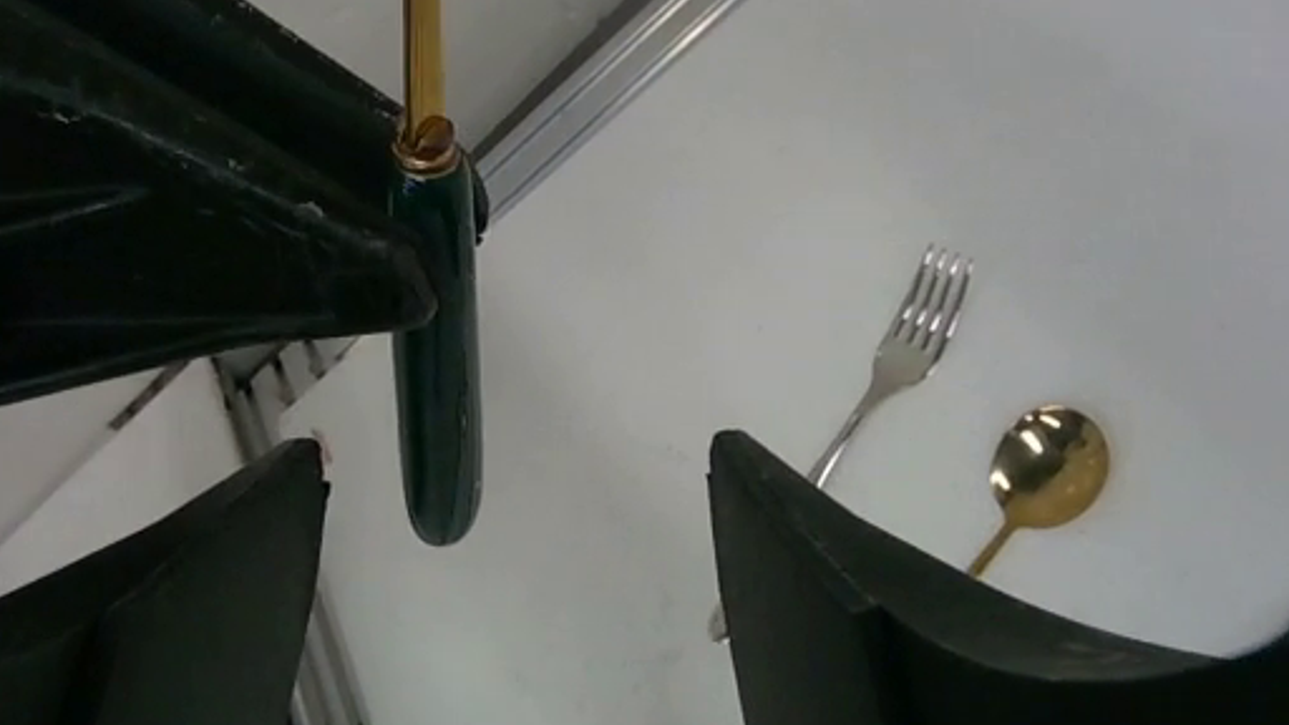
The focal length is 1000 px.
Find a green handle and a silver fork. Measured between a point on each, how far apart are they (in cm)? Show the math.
Green handle: at (436, 356), depth ≈ 13.6 cm
Silver fork: at (917, 333), depth ≈ 43.1 cm
Difference in the image plane ≈ 17.5 cm
Depth difference = 43.1 - 13.6 = 29.5 cm
Distance = √(difference in the image plane² + depth difference²) = √(17.5² + 29.5²) = 34.3 cm
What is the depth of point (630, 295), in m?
0.525
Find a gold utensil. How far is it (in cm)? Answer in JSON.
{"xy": [1053, 459], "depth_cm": 37.3}
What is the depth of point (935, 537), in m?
0.393
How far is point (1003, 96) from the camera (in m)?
0.455
